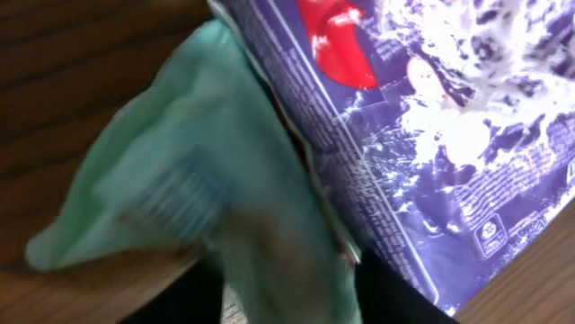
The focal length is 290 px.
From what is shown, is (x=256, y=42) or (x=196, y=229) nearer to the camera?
(x=256, y=42)

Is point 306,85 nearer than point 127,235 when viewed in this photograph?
Yes

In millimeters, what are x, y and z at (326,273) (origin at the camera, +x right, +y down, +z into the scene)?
(12, 36, 96)

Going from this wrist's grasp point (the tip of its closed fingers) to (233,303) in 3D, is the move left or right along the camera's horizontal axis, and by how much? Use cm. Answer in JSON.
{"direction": "left", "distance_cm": 2.1}

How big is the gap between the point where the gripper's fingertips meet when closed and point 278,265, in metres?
0.003

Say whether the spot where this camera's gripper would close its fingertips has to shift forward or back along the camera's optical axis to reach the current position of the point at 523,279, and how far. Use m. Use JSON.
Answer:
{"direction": "forward", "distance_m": 0.072}

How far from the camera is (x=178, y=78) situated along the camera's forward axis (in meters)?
0.091

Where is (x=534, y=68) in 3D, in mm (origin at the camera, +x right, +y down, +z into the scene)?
(68, -26, 81)

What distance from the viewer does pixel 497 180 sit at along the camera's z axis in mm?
81

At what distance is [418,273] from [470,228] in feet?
0.064

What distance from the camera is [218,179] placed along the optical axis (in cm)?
9.3

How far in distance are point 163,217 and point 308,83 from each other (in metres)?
0.064

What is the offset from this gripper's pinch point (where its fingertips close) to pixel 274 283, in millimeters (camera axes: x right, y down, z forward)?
(-4, 7, 2)

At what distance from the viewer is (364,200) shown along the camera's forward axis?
3.07 inches

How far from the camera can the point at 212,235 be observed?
0.321ft

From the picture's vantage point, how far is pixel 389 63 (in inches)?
2.75

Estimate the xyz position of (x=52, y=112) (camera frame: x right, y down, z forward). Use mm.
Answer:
(-82, -17, 100)

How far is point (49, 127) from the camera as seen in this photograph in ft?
0.327

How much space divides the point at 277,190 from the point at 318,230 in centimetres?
1.9

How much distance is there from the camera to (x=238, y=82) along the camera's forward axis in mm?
89

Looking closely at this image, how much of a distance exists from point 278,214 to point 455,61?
0.218ft

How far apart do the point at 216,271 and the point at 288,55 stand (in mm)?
65

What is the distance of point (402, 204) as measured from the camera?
7.7 centimetres

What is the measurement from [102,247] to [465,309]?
0.581 ft

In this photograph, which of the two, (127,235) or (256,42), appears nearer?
(256,42)
